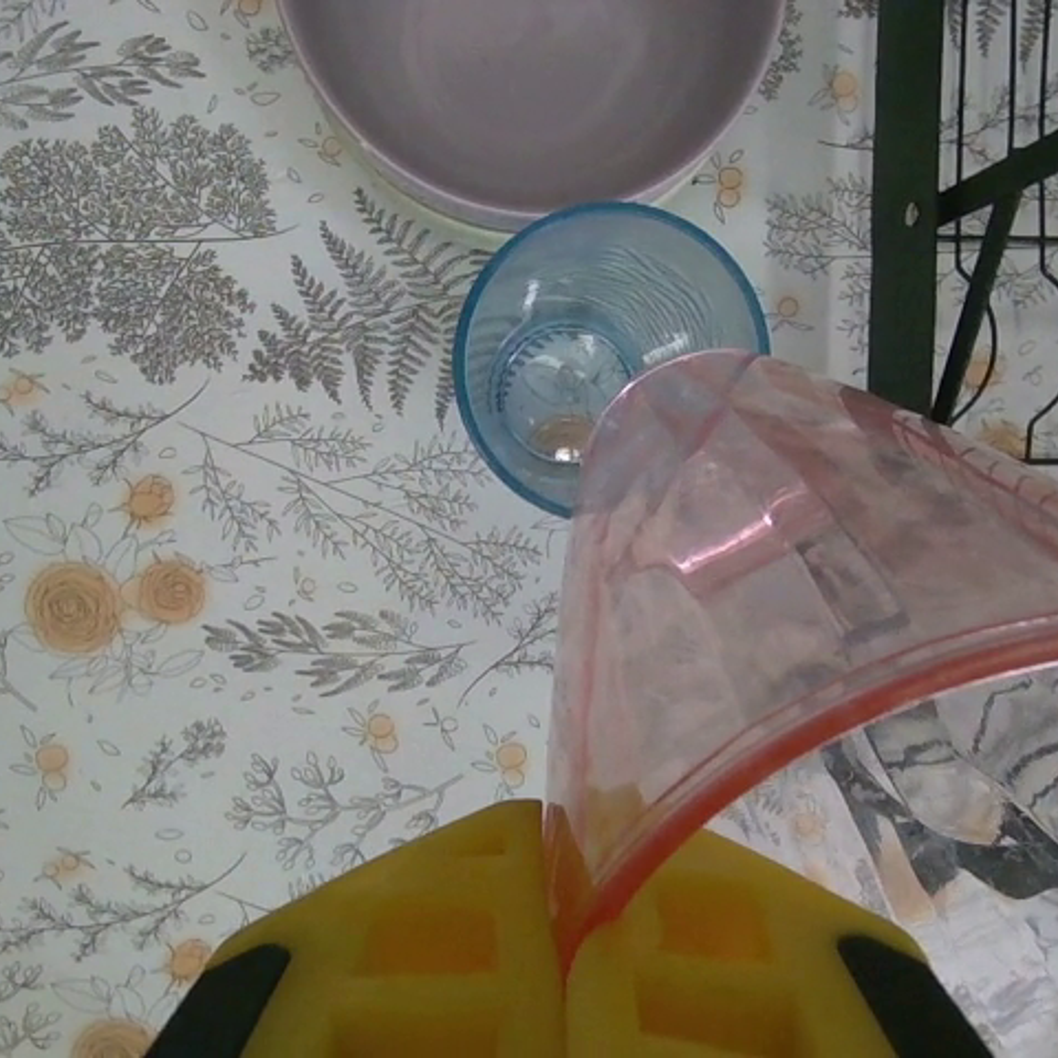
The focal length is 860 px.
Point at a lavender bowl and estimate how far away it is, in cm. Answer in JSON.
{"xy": [508, 111], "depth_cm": 32.4}
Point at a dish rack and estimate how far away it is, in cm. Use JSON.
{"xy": [1056, 296], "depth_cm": 36.9}
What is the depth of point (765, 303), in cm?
36.2
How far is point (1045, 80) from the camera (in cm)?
36.0
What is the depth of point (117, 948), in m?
0.371
